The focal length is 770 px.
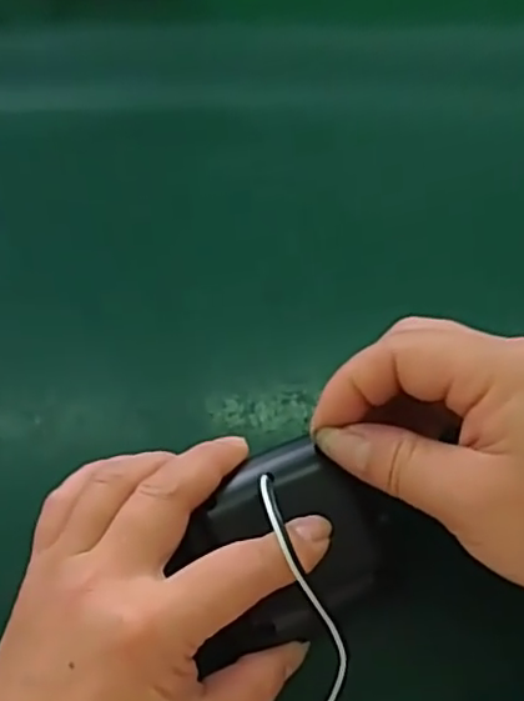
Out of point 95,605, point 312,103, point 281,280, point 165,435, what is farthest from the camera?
point 312,103

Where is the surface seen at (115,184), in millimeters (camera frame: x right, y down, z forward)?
(-61, -64, 334)

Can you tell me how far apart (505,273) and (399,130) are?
76 mm

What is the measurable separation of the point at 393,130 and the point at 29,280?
16.7 cm

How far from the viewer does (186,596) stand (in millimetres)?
216

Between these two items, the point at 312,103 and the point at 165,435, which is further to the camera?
the point at 312,103

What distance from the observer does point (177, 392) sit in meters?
0.30

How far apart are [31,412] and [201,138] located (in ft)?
0.44

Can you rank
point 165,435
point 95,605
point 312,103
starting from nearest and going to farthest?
1. point 95,605
2. point 165,435
3. point 312,103

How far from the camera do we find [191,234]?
32.7cm

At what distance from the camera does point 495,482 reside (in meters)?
0.23

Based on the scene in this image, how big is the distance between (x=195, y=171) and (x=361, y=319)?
90 millimetres

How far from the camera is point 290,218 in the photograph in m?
0.34

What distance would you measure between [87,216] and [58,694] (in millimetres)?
193

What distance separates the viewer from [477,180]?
358mm

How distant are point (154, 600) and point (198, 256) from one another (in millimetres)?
153

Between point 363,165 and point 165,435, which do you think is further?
point 363,165

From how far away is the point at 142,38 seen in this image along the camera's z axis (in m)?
0.37

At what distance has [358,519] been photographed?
27.0 centimetres

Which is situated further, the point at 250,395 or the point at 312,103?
the point at 312,103

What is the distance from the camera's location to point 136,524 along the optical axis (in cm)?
24.0

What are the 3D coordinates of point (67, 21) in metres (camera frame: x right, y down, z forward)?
(-0.087, -0.138, 0.376)

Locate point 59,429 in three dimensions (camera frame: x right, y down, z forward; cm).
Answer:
(-7.8, 3.1, 29.4)
